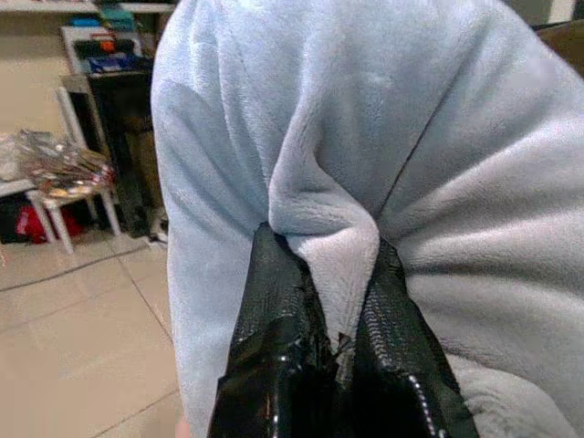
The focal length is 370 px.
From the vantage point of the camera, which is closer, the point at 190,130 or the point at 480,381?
the point at 480,381

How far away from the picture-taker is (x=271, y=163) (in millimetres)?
83

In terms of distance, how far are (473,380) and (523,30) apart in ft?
0.26

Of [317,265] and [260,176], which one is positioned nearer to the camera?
[317,265]

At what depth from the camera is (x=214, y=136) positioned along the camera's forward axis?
9.2 cm

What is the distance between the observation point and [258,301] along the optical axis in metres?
0.06

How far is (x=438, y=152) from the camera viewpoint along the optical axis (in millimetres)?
83

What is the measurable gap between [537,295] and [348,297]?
40mm

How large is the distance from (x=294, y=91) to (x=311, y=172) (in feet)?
0.06

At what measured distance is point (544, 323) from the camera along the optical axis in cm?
7.1

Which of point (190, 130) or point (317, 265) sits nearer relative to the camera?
point (317, 265)

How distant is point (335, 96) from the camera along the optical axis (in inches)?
3.00

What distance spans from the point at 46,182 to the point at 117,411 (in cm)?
79.5

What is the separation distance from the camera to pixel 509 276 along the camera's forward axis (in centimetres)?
7.6

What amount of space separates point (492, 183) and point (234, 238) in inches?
2.56

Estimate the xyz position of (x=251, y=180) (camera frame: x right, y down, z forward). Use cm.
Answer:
(-1.1, -0.9, 9.0)

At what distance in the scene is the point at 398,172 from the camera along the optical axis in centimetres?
8.5

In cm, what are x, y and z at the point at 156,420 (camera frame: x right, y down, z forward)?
(-32.8, 48.0, 87.3)

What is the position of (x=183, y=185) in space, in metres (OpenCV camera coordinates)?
(-0.032, -0.009, 0.105)

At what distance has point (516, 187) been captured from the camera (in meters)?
0.08

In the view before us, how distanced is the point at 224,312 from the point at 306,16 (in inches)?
3.10
